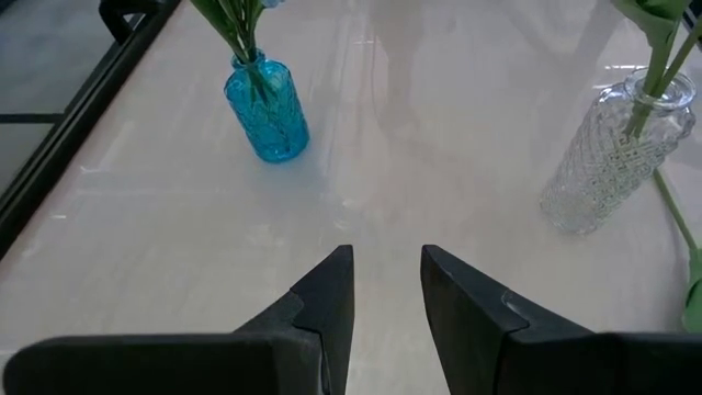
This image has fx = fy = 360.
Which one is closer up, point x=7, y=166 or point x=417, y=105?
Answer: point x=417, y=105
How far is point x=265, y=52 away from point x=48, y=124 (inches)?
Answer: 75.9
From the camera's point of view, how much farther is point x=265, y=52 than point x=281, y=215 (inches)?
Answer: 5.9
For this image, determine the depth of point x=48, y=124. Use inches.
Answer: 70.2
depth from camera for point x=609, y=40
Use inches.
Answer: 17.1
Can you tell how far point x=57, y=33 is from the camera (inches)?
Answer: 89.1
